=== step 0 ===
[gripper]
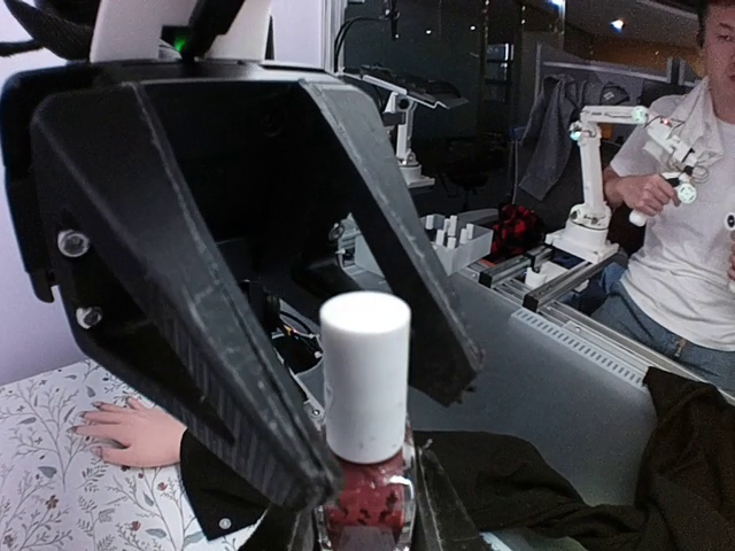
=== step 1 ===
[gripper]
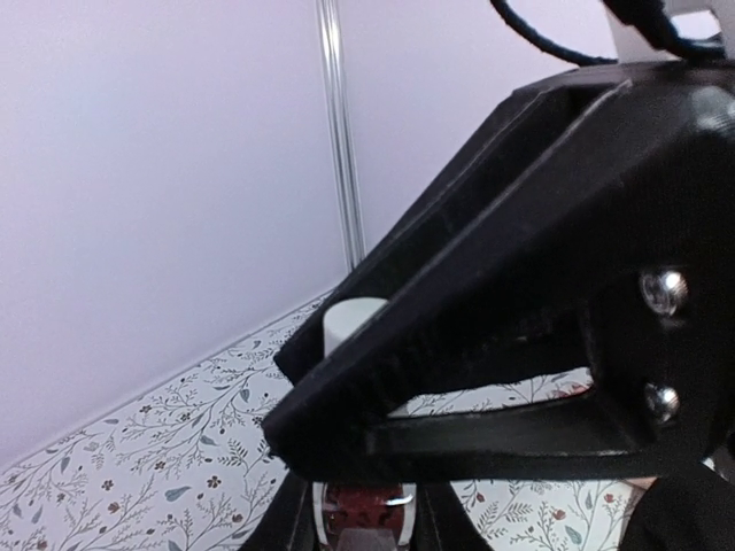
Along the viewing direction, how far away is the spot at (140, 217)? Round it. Roughly 0.5 metres.
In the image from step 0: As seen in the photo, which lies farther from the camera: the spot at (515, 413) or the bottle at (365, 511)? The spot at (515, 413), it's more distant.
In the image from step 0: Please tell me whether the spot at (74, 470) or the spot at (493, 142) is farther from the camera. The spot at (493, 142) is more distant.
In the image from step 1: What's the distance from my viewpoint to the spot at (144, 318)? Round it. 0.5 metres from the camera.
